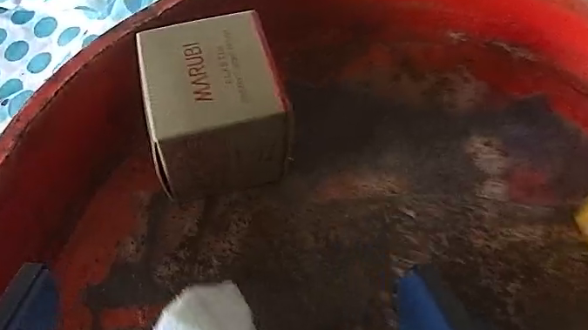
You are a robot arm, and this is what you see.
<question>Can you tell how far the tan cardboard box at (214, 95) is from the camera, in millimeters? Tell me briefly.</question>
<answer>The range from the camera to the tan cardboard box at (214, 95) is 164mm.</answer>
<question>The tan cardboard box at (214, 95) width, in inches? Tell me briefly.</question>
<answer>The width across the tan cardboard box at (214, 95) works out to 1.7in.</answer>
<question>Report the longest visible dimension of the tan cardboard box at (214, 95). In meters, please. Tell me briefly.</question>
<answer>The physical length of the tan cardboard box at (214, 95) comes to roughly 0.060m.</answer>
